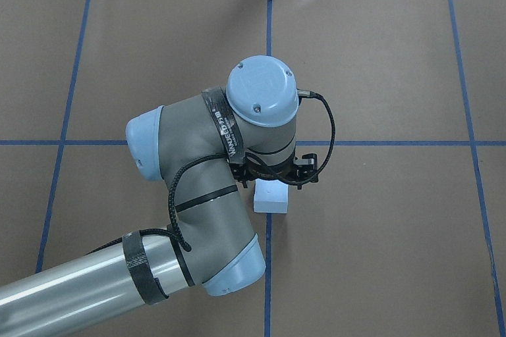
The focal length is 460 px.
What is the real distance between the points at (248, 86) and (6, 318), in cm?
33.6
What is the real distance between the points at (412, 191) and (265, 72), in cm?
47.5
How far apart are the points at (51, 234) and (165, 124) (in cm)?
46.4
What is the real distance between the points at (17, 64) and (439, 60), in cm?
88.1
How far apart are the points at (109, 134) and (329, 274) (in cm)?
50.3
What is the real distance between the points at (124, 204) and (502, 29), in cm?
87.0
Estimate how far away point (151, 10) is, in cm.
101.7
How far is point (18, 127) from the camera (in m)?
0.903
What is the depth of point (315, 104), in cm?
93.3
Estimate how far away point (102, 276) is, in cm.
47.5
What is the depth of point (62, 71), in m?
0.951
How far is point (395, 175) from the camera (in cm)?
88.0
